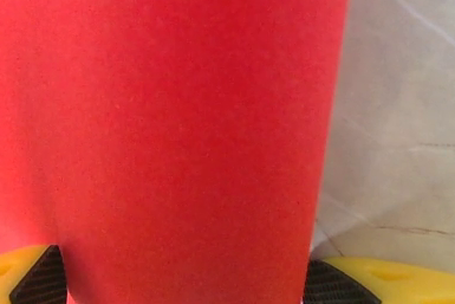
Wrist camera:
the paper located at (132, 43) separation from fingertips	4.9 cm
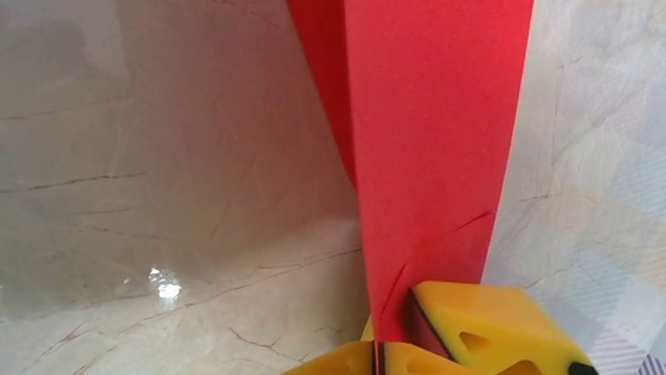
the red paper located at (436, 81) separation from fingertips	6.7 cm
